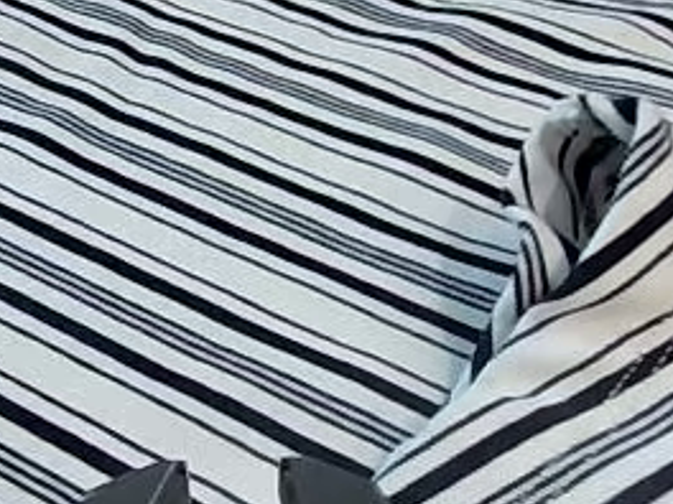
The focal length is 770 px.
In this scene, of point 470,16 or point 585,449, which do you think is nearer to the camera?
point 585,449

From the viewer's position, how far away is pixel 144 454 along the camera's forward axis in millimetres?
147

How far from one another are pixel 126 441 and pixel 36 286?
0.047 m

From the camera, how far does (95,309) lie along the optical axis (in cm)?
17.0

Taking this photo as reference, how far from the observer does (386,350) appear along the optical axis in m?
0.168

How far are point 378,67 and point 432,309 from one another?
8.3cm

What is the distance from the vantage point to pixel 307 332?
17.0 cm

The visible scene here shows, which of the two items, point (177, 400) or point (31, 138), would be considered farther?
point (31, 138)

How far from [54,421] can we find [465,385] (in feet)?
0.269

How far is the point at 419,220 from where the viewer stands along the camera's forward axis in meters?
0.195

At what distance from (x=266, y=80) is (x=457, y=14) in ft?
0.200

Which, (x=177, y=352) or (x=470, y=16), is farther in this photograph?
(x=470, y=16)

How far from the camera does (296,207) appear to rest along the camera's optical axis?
195 mm

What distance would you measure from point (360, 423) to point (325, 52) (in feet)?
0.392

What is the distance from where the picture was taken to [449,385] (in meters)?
0.163

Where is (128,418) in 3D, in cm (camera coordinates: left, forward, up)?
(4.2, 15.2, -3.3)

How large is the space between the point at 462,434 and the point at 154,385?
65mm

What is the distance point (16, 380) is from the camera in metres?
0.156

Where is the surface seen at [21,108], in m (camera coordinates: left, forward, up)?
(0.085, 0.214, 0.038)

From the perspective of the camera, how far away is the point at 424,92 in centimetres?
22.6

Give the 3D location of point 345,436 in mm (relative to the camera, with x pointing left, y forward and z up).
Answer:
(-2, 153, -37)
